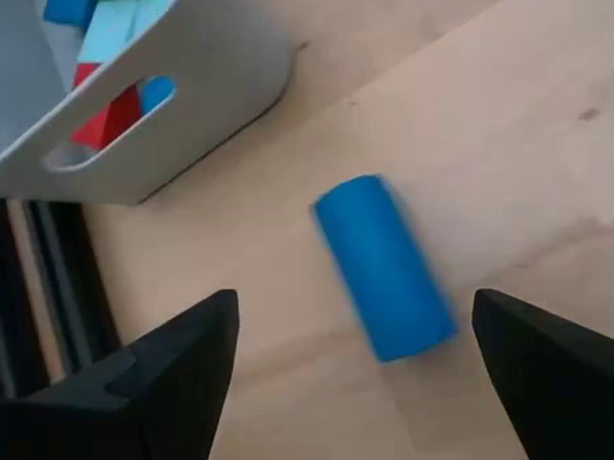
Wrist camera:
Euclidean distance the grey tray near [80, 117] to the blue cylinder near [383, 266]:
12 centimeters
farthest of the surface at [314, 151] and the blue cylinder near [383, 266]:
the surface at [314, 151]
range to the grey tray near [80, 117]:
15 centimeters
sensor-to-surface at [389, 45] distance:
18 centimeters
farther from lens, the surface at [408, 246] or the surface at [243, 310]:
the surface at [243, 310]
